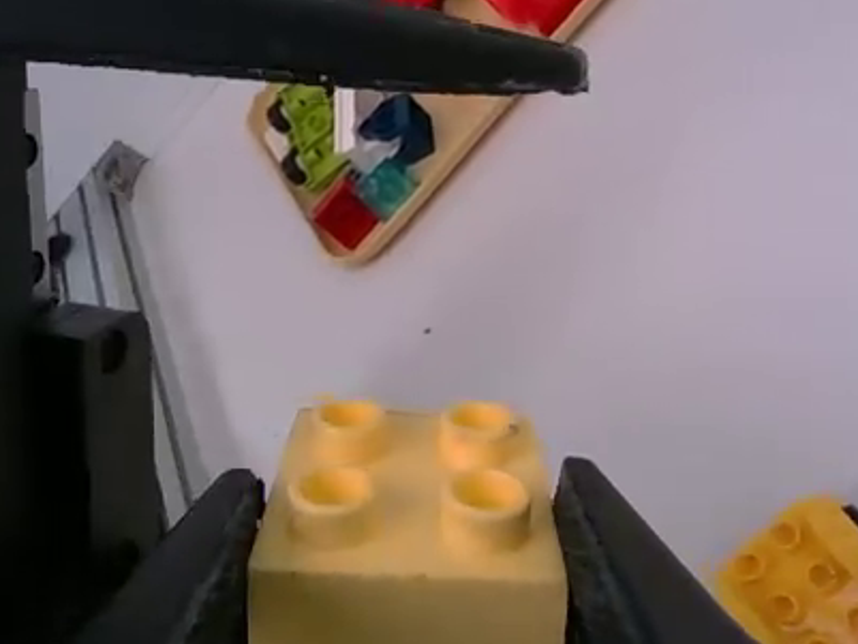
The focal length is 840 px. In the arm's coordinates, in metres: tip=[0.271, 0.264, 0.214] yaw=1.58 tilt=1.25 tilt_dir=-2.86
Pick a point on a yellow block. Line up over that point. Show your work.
Yellow block: pixel (407, 538)
Going straight down, the gripper lands at: (411, 512)
Offset right in the picture: about 0.004 m
Offset up in the picture: about -0.006 m
Picture right, in the arm's axes = (cos(yaw), sin(yaw)) = (cos(1.58), sin(1.58)) = (-0.009, 1.000)
Picture up, in the arm's axes = (-sin(yaw), cos(yaw)) = (-1.000, -0.009)
Move = offset right * picture right + offset up * picture up = 0.004 * (-0.009, 1.000) + (-0.006) * (-1.000, -0.009) = (0.006, 0.004) m
Goal = tip + move = (0.271, 0.264) + (0.006, 0.004) = (0.277, 0.268) m
Distance to move = sqrt(0.006^2 + 0.004^2) = 0.007 m
Lined up already (within 0.02 m)? 0.007 < 0.02, so yes
